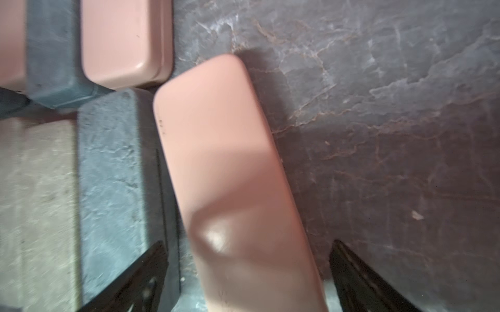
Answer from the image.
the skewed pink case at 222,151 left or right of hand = left
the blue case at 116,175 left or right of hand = left
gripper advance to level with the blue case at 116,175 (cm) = 4.1
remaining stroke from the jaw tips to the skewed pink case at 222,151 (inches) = 1.4
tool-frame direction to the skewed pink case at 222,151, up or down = up
